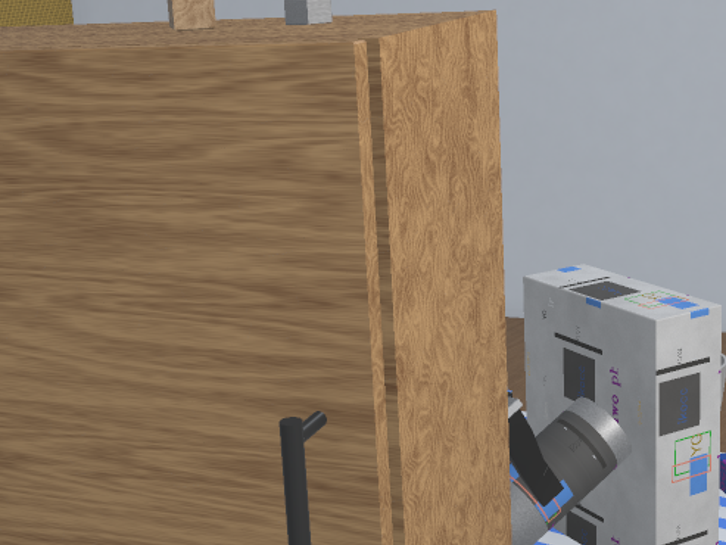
Between the block at column 190, row 2 and the box at column 654, row 399, the one lying at greater depth is the box.
Between the nut at column 308, row 11 and the spot at pixel column 622, row 413, the one lying at greater depth is the spot at pixel column 622, row 413.
Between the spot at pixel column 477, row 538 and the spot at pixel column 578, row 495, the one lying at greater depth is the spot at pixel column 578, row 495.
Between the spot at pixel column 457, row 439 and the spot at pixel column 650, row 371, the one lying at greater depth is the spot at pixel column 650, row 371.
The spot at pixel column 550, row 455 is at a depth of 90.1 cm.
The segment joining the nut at column 308, row 11 and the box at column 654, row 399 has a length of 40.8 cm.
The camera is separated from the spot at pixel column 635, row 436 by 96.3 cm.
